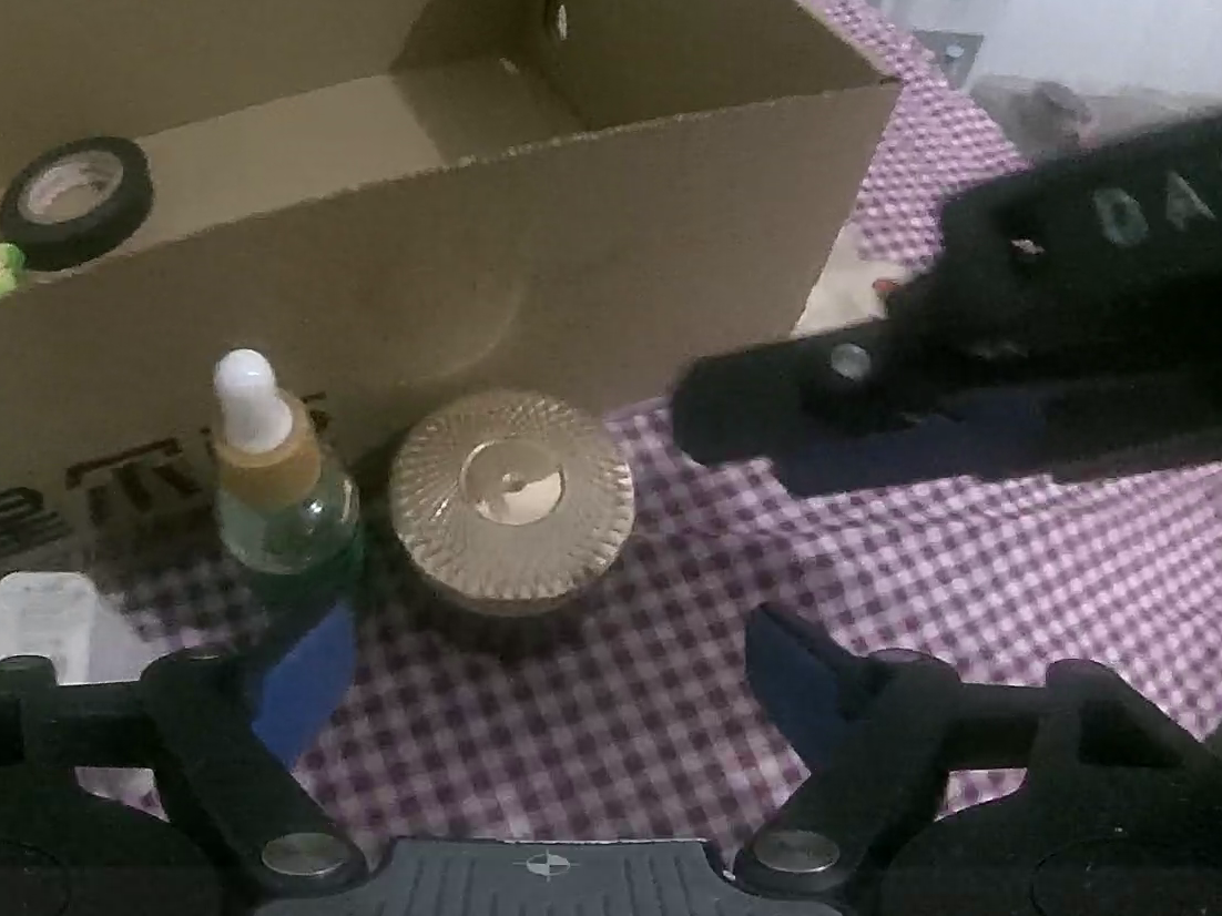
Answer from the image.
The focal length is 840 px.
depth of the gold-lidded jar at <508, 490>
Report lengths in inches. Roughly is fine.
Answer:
7 inches
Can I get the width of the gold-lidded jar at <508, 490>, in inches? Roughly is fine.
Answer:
2 inches
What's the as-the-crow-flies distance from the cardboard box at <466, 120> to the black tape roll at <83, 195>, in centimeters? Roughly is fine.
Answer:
15 centimeters
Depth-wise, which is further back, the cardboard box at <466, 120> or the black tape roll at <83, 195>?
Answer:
The cardboard box
